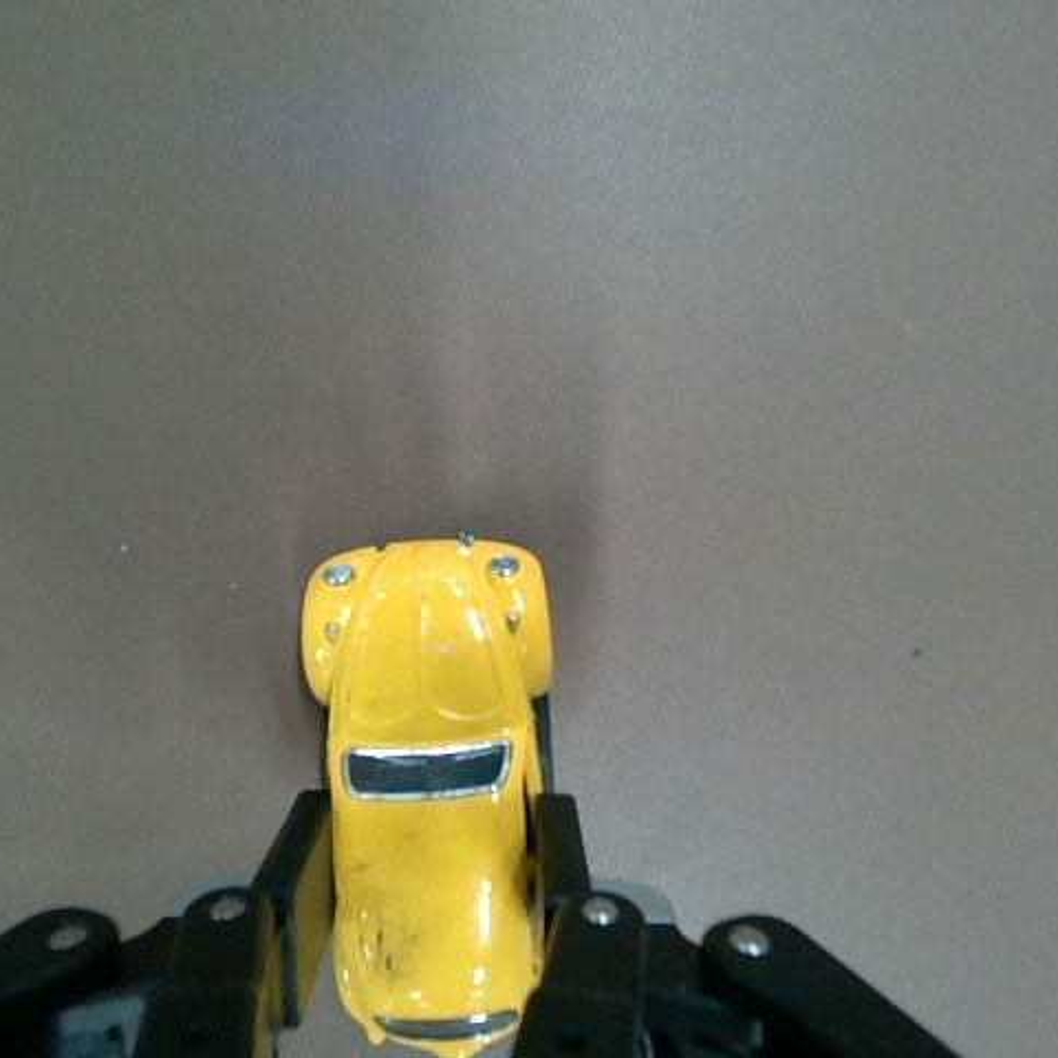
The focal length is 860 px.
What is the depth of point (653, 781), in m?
0.18
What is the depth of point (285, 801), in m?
0.18
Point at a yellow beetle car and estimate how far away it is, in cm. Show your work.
Location: (426, 633)
Edge pixels: (333, 808), (548, 787)
Size in pixels = sqrt((548 - 333)**2 + (808 - 787)**2) = 216 px
Real size ~ 3.9 cm
Depth = focal length * real size / size in pixels = 860 * 3.9 / 216 = 15.5 cm
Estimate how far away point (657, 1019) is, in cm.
10.5
